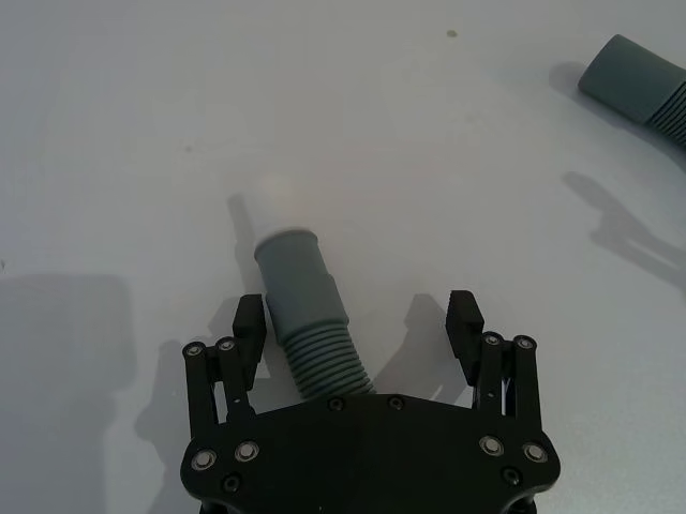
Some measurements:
1. Say the depth of the surface at [53, 324]. In centimetres, please. Reply in plain English.
Around 14.9 cm.
2. What is the depth value of the surface at [172, 233]? In centimetres, please. Reply in plain English.
It's roughly 16.6 cm from the lens.
3. Quick one: depth of the surface at [536, 260]? In centimetres, please. Reply in plain English.
Roughly 18.4 cm.
4. How do the surface at [81, 62] and the surface at [486, 391] compare, which is closer to the camera? Reply in plain English.
The surface at [486, 391] is nearer the lens.
